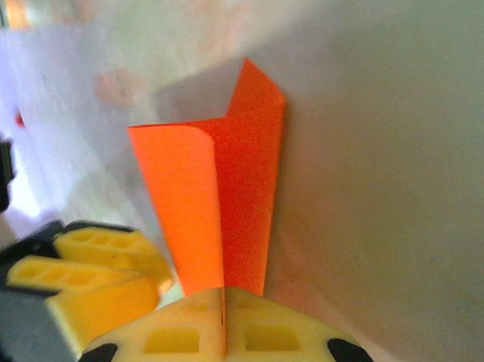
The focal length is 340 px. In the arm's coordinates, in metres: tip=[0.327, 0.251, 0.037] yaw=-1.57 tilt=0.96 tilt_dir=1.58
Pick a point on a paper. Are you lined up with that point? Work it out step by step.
Paper: pixel (187, 163)
Where the gripper would land if lowered straight down: (286, 267)
Offset right in the picture ≈ -0.033 m
Offset up in the picture ≈ 0.028 m
Picture right, in the arm's axes = (cos(yaw), sin(yaw)) = (cos(-1.57), sin(-1.57)) = (0.001, -1.000)
Picture up, in the arm's axes = (-sin(yaw), cos(yaw)) = (1.000, 0.001)
Move = offset right × picture right + offset up × picture up = -0.033 × (0.001, -1.000) + 0.028 × (1.000, 0.001) = (0.028, 0.033) m
Goal = tip + move = (0.327, 0.251) + (0.028, 0.033) = (0.355, 0.284) m
Distance to move = √(0.028² + 0.033²) = 0.043 m
Lined up (within 0.02 m)? 0.043 ≥ 0.02, so no
